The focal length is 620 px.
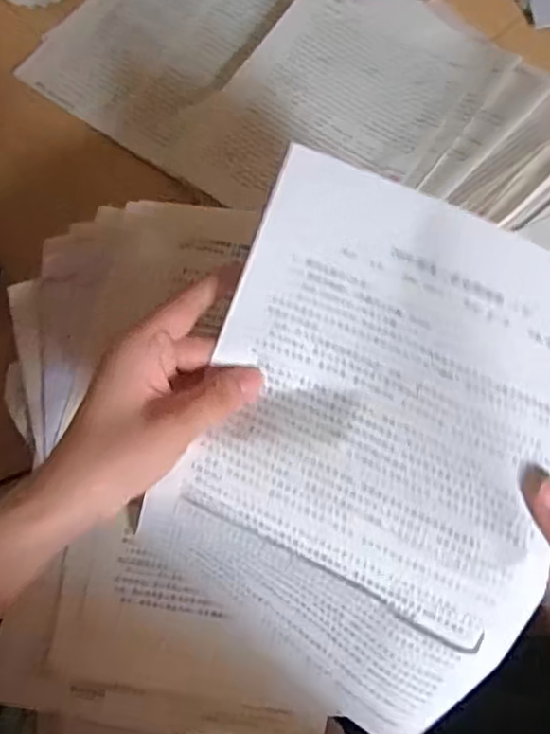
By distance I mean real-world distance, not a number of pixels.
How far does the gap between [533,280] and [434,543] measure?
0.431 feet

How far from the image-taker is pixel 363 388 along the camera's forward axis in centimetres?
31.0

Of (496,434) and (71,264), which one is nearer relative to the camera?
(496,434)

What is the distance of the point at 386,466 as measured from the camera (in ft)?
1.00

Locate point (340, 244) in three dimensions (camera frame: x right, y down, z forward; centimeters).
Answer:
(3.1, -5.8, 29.0)

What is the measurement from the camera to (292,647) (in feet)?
1.17

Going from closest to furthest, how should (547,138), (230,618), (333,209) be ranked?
(333,209)
(230,618)
(547,138)

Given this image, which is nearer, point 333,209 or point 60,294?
point 333,209

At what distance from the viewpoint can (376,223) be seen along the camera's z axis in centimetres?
28.4

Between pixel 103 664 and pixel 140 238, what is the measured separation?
25.6cm

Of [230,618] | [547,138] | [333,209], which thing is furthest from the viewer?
[547,138]

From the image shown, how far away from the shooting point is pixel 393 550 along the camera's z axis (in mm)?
308

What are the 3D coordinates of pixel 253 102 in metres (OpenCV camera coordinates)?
(-0.021, -0.253, 0.574)

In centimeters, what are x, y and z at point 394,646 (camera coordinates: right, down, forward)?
(5.9, 13.6, 32.5)

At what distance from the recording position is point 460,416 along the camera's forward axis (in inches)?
11.65

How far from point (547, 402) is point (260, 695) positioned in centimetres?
23.0

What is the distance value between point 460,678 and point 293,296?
20.5 centimetres

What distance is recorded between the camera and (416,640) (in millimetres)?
322

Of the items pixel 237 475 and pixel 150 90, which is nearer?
pixel 237 475

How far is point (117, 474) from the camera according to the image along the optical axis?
0.933 ft

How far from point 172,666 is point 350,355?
0.21 m

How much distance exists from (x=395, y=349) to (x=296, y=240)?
70 millimetres

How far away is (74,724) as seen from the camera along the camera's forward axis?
0.37 m
